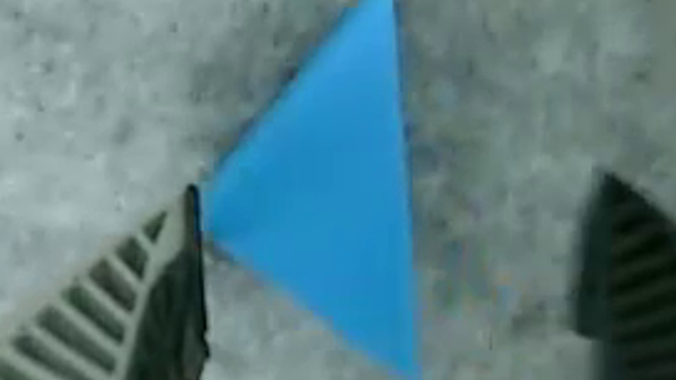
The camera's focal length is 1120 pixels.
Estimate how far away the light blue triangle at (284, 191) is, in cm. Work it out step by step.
Real size ~ 2.2 cm
Endpoints: (203, 197), (409, 184)
Size in pixels = sqrt((409 - 203)**2 + (197 - 184)**2) = 206 px
Depth = focal length * real size / size in pixels = 1120 * 2.2 / 206 = 12.0 cm
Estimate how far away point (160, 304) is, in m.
0.11
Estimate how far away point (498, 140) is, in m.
0.13
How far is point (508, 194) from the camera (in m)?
0.13
